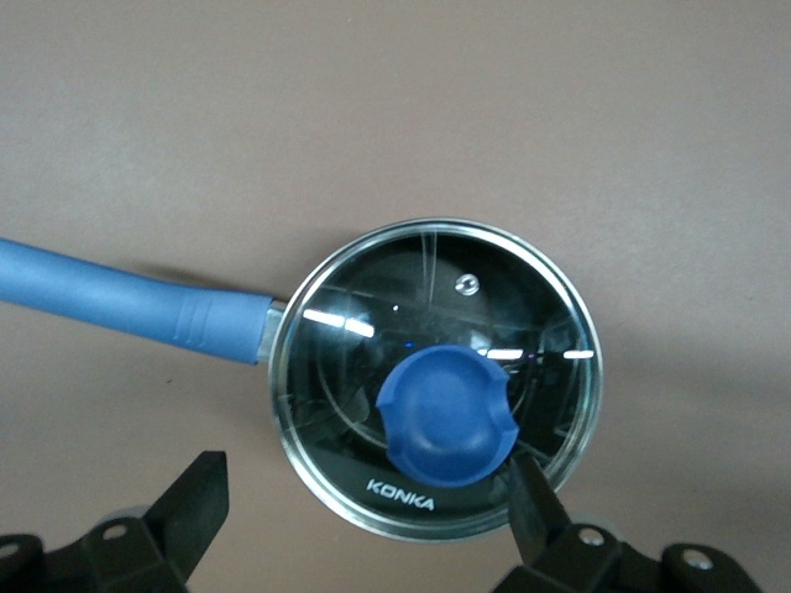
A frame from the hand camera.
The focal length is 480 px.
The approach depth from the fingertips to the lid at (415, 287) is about 4.3 inches.
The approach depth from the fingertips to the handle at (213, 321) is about 3.3 inches.
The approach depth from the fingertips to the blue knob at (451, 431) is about 1.7 inches.
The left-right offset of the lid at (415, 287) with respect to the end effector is 0.8 inches to the right.
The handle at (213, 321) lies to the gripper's left.
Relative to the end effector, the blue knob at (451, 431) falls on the right.
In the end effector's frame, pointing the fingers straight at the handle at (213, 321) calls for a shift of 3.3 inches to the left and 1.8 inches up.
